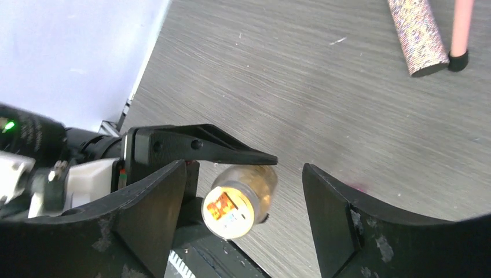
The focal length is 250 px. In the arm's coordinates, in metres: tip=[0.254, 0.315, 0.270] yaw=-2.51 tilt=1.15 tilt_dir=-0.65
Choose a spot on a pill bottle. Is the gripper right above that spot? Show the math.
Pill bottle: at (235, 205)
Going straight down, the gripper lands at: (338, 178)
Offset right in the image ~ -0.017 m
Offset up in the image ~ -0.023 m
Image right, in the arm's axes = (cos(yaw), sin(yaw)) = (cos(-2.51), sin(-2.51)) = (-0.807, -0.590)
Image up, in the arm's axes = (-sin(yaw), cos(yaw)) = (0.590, -0.807)
Move = offset right * image right + offset up * image up = -0.017 * (-0.807, -0.590) + (-0.023) * (0.590, -0.807) = (0.000, 0.029) m
New position = tip + move = (0.254, 0.315) + (0.000, 0.029) = (0.254, 0.344) m
Length of the move = sqrt(0.000**2 + 0.029**2) = 0.029 m
Lined up (within 0.02 m)? 0.029 >= 0.02, so no
